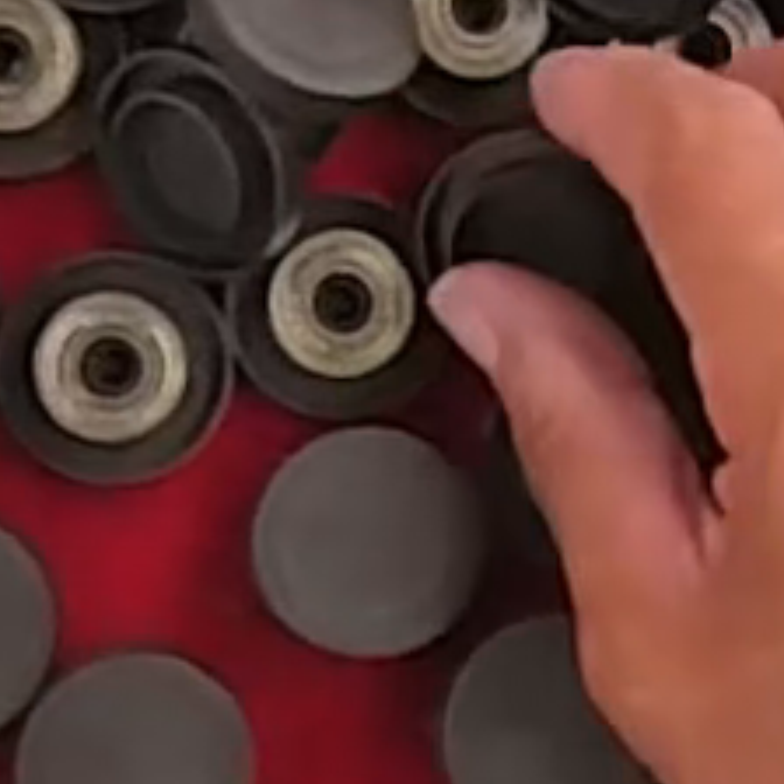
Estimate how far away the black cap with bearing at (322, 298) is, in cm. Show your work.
Edges: (334, 200), (334, 424)
Real size ≈ 3.3 cm
Size in pixels = 424 − 200 = 224 px
Focal length ≈ 2160 px
Distance from the camera = focal length × real size / size in pixels = 2160 × 3.3 / 224 = 31.8 cm
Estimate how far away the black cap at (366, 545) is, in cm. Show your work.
Edges: (249, 545), (484, 545)
Real size ≈ 3.4 cm
Size in pixels = 484 − 249 = 235 px
Distance from the camera = focal length × real size / size in pixels = 2160 × 3.4 / 235 = 31.3 cm
